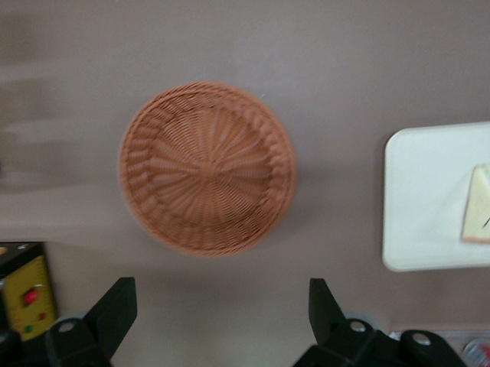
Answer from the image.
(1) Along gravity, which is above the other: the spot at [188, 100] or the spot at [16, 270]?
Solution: the spot at [16, 270]
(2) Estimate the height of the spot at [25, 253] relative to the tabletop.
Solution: approximately 1.8 inches
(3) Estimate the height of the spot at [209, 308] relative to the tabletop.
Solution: approximately 0.0 inches
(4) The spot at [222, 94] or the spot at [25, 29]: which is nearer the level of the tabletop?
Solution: the spot at [25, 29]
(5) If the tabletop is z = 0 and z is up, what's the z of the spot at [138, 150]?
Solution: approximately 1.5 inches
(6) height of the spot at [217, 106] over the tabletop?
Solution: approximately 1.0 inches
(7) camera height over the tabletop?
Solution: approximately 21.0 inches
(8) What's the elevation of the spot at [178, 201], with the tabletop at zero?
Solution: approximately 0.6 inches
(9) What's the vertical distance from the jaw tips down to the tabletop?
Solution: approximately 15.3 inches
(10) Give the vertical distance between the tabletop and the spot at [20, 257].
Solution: approximately 2.3 inches
